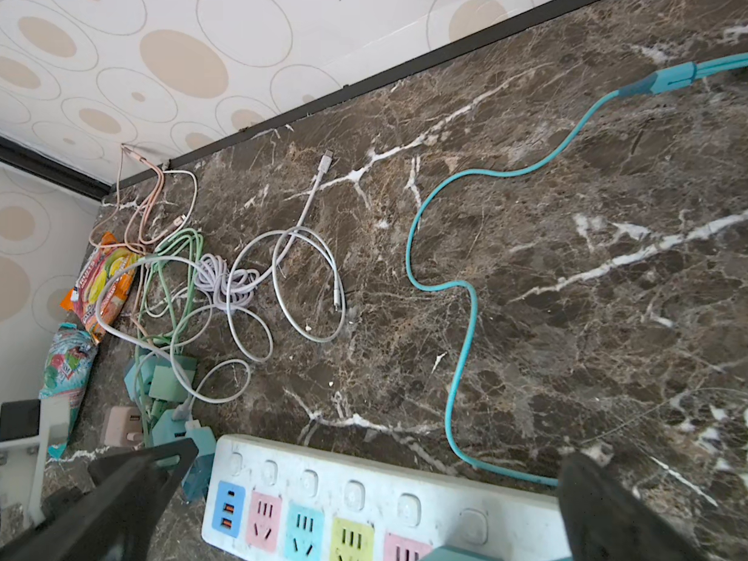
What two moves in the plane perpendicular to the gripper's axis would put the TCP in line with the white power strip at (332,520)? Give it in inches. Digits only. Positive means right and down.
[-0.6, 7.9]

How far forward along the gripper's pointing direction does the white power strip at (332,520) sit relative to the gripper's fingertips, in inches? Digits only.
4.4

